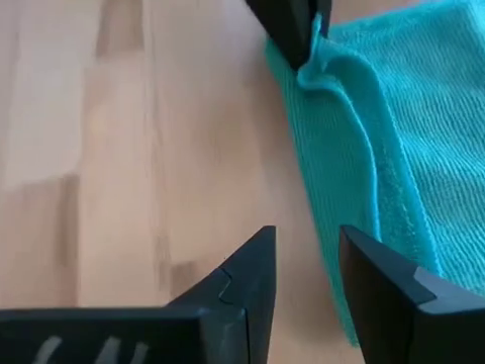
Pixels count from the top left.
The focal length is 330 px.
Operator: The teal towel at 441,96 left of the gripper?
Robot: no
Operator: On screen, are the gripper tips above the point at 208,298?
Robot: yes
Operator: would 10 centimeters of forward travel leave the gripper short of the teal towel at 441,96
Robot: no
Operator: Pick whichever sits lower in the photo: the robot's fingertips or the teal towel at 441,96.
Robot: the robot's fingertips
